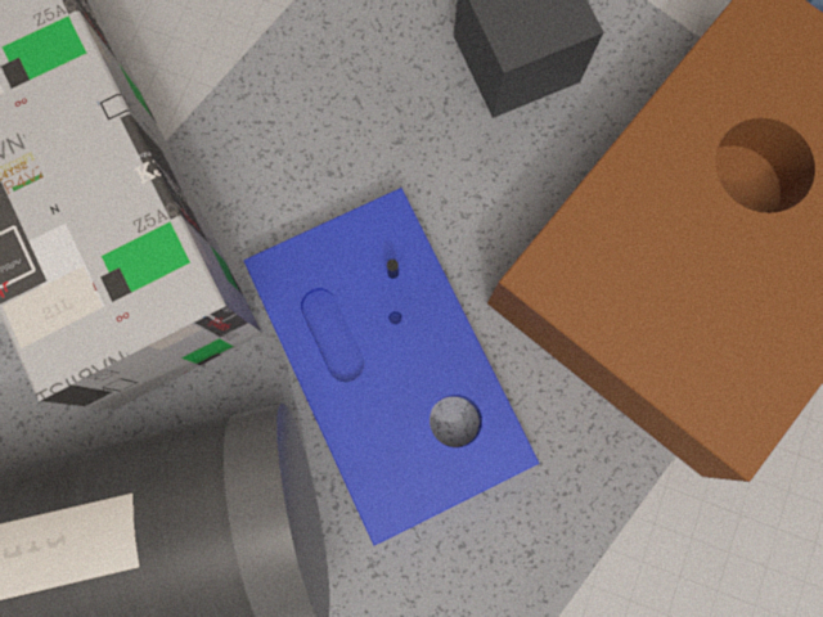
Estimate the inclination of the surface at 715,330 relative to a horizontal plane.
0°

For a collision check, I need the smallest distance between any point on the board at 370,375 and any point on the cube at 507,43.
46 millimetres

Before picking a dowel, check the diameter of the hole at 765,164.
32 millimetres

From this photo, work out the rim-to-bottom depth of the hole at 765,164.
24 millimetres

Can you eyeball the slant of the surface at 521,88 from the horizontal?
90°

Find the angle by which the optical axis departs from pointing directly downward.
10°

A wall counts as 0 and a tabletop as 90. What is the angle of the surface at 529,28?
90°

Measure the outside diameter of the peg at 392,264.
4 millimetres

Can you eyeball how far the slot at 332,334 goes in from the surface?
4 millimetres

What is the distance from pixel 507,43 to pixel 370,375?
120 millimetres

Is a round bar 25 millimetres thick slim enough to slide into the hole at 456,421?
no

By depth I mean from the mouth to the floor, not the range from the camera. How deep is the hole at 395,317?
7 millimetres

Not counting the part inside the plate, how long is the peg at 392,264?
13 millimetres

